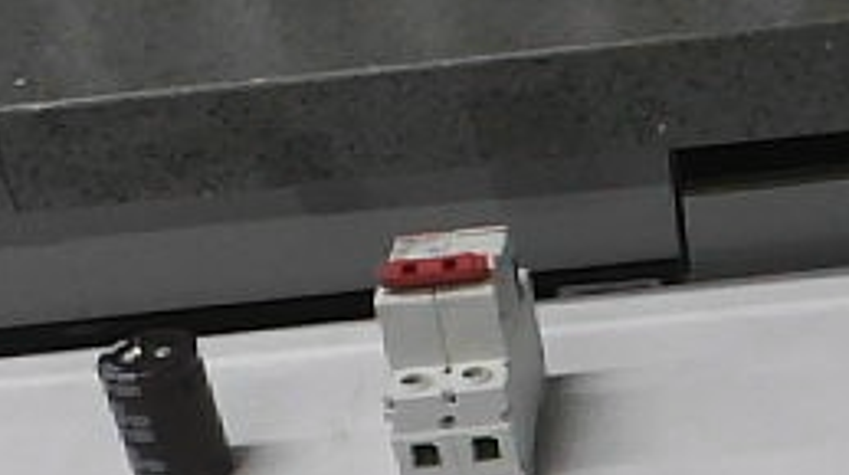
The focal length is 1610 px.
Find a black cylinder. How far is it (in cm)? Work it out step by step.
Position in the image: (155, 381)
Opposite edges: (118, 431), (211, 400)
Size in pixels = √((211 − 118)² + (431 − 400)²) = 98 px
True size ≈ 2.8 cm
Distance = focal length × true size ÷ size in pixels = 1610 × 2.8 ÷ 98 = 46.0 cm
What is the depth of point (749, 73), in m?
0.531
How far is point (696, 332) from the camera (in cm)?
54.9
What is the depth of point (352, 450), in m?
0.508
